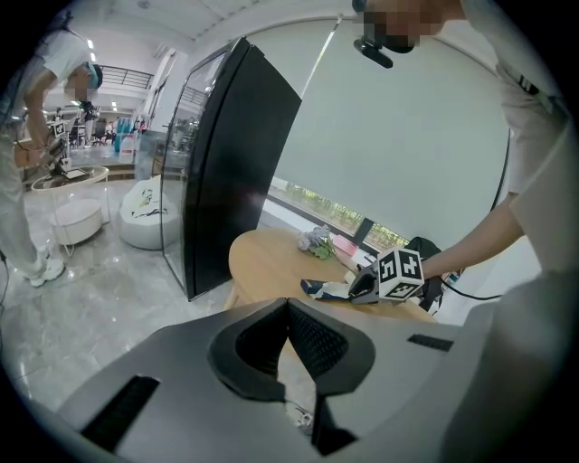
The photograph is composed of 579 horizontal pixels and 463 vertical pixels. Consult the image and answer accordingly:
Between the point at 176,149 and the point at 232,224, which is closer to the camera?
the point at 176,149

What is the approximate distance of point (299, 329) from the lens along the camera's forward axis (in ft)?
0.281

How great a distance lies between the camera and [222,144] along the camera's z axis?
0.348 m

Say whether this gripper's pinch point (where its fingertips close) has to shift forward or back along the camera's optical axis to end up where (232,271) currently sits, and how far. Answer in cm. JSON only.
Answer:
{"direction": "forward", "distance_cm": 19.4}

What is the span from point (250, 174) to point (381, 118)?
3.123ft

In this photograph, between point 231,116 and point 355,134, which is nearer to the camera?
point 231,116

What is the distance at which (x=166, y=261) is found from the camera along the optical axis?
26.31 inches

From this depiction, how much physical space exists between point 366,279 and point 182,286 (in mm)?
787

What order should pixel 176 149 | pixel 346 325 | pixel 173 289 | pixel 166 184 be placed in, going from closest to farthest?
pixel 346 325
pixel 176 149
pixel 166 184
pixel 173 289

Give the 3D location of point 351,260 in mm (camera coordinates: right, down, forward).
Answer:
(288, 125, 570)

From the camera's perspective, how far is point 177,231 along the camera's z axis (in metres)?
0.451

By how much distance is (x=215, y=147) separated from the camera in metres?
0.339

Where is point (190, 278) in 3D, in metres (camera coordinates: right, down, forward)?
(-0.419, 0.201, 0.507)

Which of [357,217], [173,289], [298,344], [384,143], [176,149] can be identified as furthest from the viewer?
[357,217]

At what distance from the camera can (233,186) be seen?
474 mm

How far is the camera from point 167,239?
1.876 feet

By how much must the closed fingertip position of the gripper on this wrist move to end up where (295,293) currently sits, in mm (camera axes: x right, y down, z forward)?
(12, 91, 200)

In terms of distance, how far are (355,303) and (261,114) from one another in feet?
2.158

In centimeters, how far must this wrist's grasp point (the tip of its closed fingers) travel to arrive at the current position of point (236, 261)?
26.3

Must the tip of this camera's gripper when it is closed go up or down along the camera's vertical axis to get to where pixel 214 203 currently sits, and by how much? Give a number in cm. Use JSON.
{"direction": "up", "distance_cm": 15.6}

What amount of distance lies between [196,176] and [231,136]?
164 millimetres

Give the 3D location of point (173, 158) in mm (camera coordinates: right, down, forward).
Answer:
(-432, -283, 392)

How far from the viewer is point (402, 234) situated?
79.0 centimetres

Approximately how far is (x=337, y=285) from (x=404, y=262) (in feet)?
0.624

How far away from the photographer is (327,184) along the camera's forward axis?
0.922 m

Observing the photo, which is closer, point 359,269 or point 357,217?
point 359,269

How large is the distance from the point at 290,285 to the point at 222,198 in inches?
14.79
